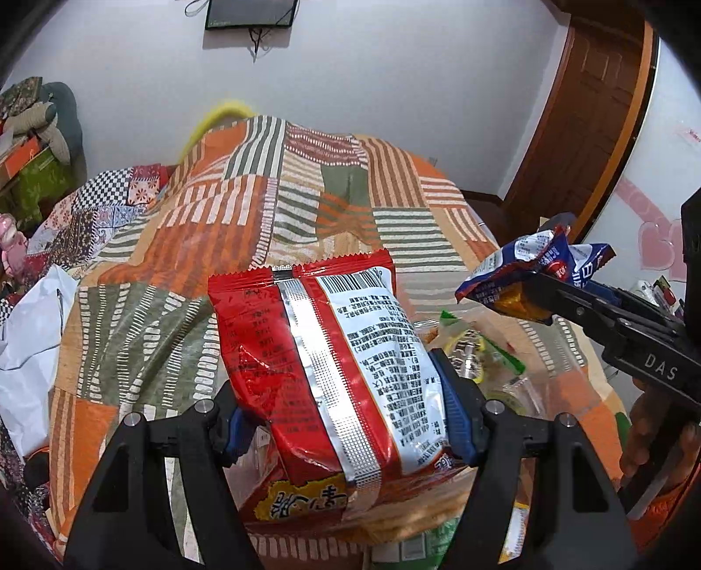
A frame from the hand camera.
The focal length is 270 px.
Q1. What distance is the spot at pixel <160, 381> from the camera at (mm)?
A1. 166 mm.

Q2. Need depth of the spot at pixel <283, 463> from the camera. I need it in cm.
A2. 6.0 cm.

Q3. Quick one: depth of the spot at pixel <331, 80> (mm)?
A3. 1073 mm.

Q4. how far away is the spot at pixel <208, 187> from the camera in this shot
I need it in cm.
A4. 38.8 cm.

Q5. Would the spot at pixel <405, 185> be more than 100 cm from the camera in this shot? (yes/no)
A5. No.

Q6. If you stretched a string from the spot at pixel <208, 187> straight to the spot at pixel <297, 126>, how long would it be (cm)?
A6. 29.9 cm.

